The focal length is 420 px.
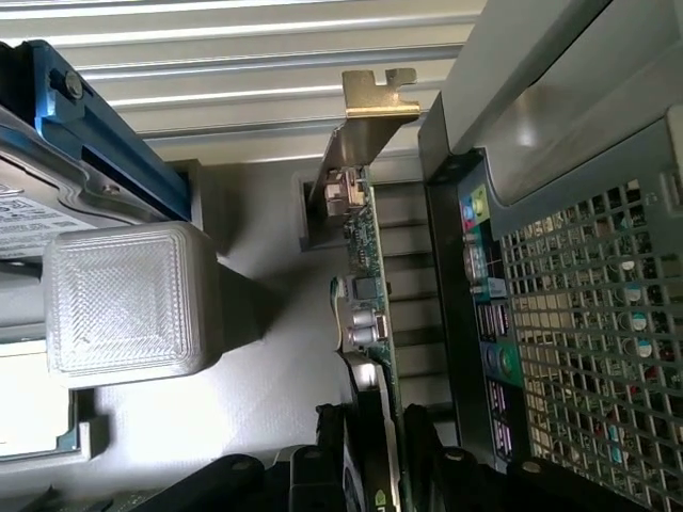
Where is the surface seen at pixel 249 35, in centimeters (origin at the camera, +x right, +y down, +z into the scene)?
(-5.2, -12.9, 23.8)

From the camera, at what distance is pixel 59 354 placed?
73 millimetres

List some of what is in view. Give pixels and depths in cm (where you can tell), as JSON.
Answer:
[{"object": "silver end bracket", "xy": [374, 100]}, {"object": "gpu", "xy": [369, 268]}, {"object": "hard drive", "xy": [22, 213], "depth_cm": 12.9}]

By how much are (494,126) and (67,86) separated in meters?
0.14

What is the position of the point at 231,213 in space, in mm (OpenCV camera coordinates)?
(-58, -25, 222)

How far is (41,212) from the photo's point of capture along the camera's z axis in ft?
0.43

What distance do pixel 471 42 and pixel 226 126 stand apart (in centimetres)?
13.8

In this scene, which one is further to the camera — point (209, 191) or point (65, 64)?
point (209, 191)

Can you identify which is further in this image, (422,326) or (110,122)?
(422,326)

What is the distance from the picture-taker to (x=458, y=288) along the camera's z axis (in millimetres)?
204

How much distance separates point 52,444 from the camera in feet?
0.62

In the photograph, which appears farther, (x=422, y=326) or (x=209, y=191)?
(x=422, y=326)

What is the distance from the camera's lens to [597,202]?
0.11 meters

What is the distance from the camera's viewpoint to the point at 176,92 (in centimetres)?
23.3

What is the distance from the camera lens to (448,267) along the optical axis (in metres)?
0.21

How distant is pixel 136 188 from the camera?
0.454 ft

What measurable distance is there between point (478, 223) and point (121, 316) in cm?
15.6

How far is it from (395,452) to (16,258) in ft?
0.61
